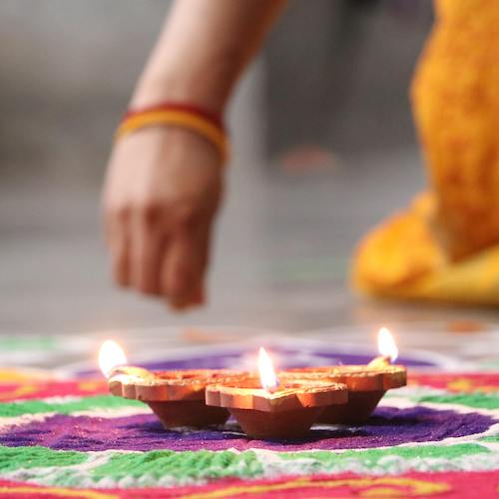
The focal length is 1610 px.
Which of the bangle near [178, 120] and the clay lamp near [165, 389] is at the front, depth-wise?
The clay lamp is nearer the lens.
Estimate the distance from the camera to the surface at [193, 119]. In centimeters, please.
Maybe 101.6 centimetres.
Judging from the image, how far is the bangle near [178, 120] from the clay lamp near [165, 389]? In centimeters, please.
~30.0 centimetres
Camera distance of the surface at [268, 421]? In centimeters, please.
Around 73.5 centimetres.
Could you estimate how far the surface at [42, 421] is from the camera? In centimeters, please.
80.4 centimetres or so.
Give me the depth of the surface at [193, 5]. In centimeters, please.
107.8 centimetres from the camera.
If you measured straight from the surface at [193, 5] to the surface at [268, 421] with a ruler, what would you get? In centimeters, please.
Roughly 42.2 centimetres.
